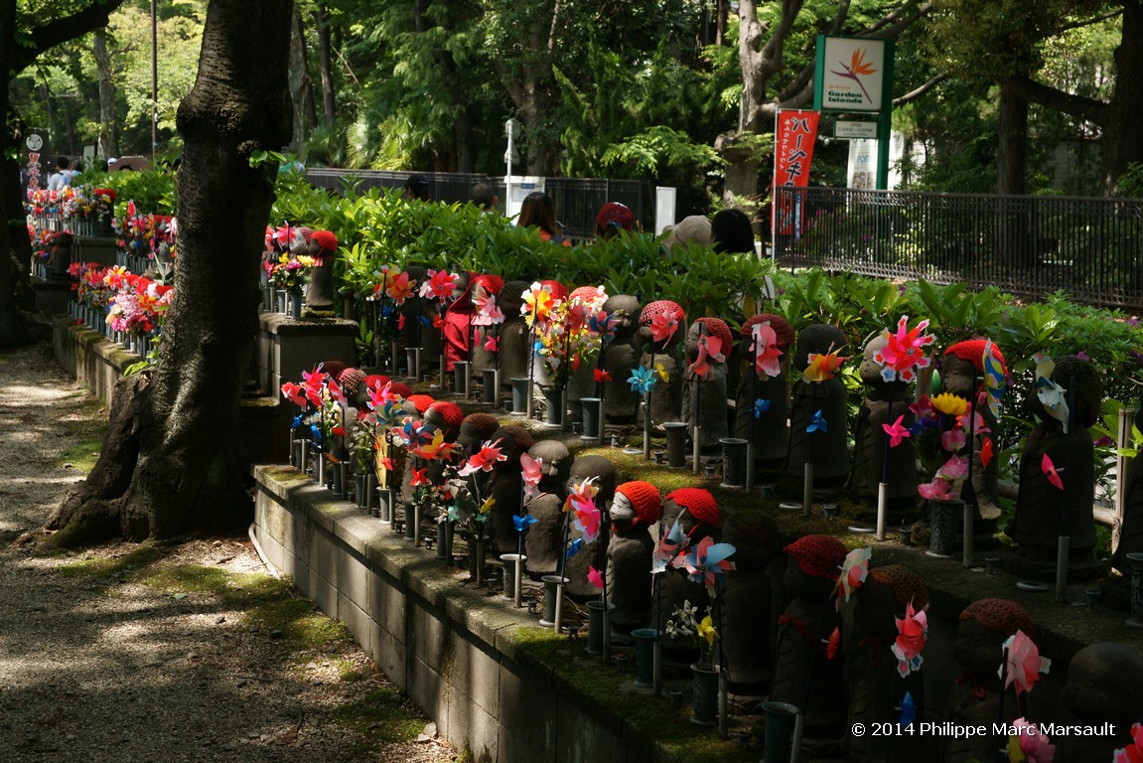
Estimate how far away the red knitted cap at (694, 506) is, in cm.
433.3
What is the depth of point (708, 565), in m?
3.527
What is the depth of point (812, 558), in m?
3.737
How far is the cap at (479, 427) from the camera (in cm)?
553.0
